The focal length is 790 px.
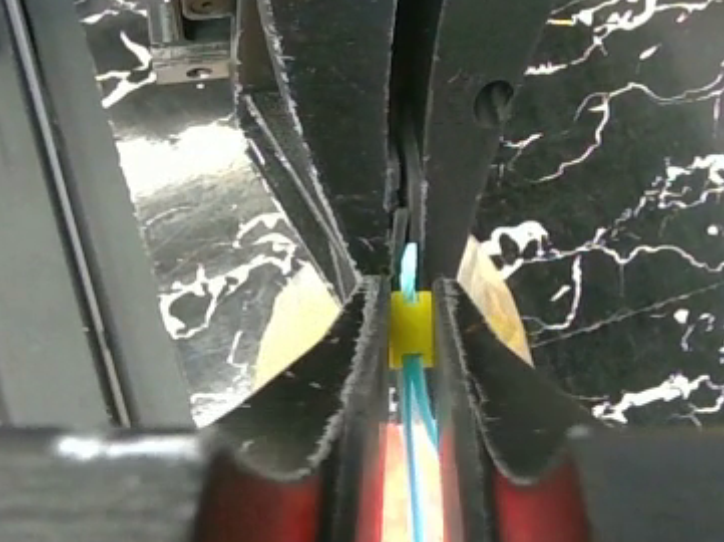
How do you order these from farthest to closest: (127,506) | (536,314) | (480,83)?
(536,314), (480,83), (127,506)

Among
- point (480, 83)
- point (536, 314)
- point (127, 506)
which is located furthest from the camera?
point (536, 314)

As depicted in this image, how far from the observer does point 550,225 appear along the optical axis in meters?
0.410

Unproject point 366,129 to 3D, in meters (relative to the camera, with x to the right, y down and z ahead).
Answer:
(0.001, -0.025, 0.135)

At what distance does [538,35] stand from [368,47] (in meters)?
0.029

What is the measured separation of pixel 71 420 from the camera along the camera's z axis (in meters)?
0.417

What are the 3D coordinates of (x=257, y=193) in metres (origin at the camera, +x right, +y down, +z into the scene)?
(-0.054, -0.041, 0.418)

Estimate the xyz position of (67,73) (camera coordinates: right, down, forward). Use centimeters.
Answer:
(-15.9, -10.8, 42.8)

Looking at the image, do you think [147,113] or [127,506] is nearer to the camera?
[127,506]

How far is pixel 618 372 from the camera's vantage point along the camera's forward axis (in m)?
0.405

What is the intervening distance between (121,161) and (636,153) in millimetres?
276

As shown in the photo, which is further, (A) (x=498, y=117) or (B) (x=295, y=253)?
(B) (x=295, y=253)

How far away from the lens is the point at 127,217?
1.389 ft

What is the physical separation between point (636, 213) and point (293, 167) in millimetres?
286

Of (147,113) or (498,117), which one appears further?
(147,113)

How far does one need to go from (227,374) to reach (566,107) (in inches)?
8.94

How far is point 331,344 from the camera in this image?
111 millimetres

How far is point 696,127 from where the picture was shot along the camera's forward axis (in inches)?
16.05

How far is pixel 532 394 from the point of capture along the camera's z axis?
0.092 metres

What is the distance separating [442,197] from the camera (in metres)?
0.147

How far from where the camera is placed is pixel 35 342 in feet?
1.377

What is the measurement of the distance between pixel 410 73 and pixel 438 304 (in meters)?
0.040

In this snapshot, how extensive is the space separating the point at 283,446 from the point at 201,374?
35.0cm
